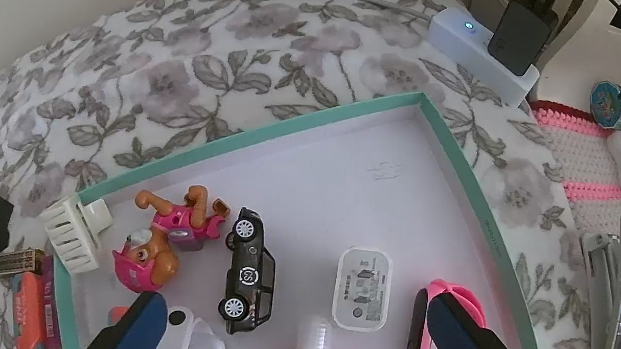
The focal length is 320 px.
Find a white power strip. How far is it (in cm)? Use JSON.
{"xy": [455, 33], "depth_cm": 23.2}
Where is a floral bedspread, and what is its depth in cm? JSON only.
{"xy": [193, 66], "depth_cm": 25.5}
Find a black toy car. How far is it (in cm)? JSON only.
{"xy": [244, 308], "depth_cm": 15.5}
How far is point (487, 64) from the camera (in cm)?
22.3
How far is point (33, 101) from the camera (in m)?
0.290
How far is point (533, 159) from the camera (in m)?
0.209
